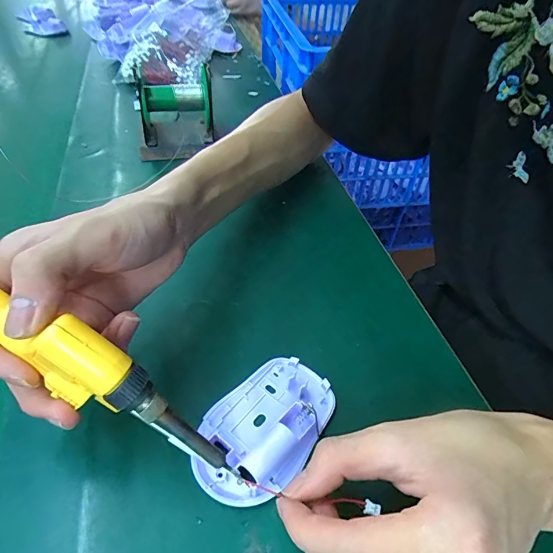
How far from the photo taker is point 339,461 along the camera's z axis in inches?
7.33

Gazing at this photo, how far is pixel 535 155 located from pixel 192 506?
317 millimetres

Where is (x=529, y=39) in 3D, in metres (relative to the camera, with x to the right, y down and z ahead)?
(0.157, -0.147, 0.240)

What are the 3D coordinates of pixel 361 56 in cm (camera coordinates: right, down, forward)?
(7.0, -18.3, 31.8)

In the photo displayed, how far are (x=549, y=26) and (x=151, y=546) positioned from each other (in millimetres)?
359

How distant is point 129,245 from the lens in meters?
0.184

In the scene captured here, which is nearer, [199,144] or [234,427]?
[234,427]

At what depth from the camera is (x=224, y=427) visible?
23.2 centimetres

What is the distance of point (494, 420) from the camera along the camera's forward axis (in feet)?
0.637

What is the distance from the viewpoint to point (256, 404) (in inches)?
9.64

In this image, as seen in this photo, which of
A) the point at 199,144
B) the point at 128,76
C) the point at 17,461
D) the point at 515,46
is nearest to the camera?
the point at 17,461

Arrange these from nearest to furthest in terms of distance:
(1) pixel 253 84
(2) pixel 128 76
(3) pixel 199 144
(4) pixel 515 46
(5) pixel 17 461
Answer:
(5) pixel 17 461, (4) pixel 515 46, (3) pixel 199 144, (2) pixel 128 76, (1) pixel 253 84

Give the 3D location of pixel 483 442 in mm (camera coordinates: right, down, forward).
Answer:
(95, 76, 178)

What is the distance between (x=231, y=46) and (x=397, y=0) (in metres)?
0.483

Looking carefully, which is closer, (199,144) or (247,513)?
(247,513)

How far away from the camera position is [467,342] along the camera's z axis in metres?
0.344

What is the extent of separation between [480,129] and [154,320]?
28.5 centimetres

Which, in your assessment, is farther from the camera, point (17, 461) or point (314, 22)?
point (314, 22)

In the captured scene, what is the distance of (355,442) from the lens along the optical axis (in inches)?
7.51

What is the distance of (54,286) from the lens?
15.8 centimetres

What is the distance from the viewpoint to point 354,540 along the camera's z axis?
151 millimetres

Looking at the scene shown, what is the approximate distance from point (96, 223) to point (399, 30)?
272 mm

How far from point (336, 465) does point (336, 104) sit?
0.291 meters
